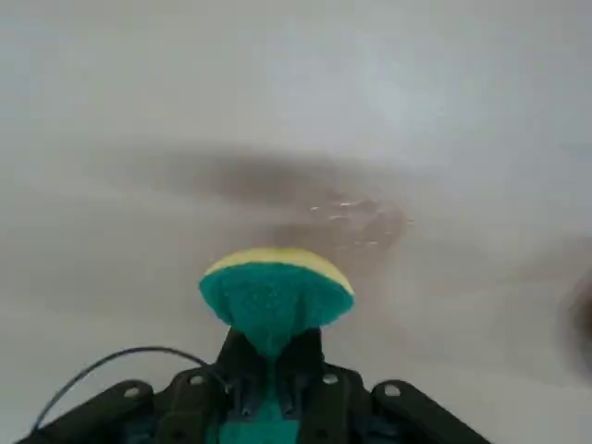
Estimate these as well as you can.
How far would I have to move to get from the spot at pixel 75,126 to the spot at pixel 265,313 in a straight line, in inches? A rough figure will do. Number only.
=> 9
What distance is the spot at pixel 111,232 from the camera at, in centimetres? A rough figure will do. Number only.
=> 29
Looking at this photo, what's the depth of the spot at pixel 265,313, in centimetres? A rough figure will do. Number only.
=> 13
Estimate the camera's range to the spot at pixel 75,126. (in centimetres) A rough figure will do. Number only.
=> 27
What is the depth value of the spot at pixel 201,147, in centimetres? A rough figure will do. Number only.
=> 27
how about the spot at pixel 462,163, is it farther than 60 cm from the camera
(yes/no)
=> No.
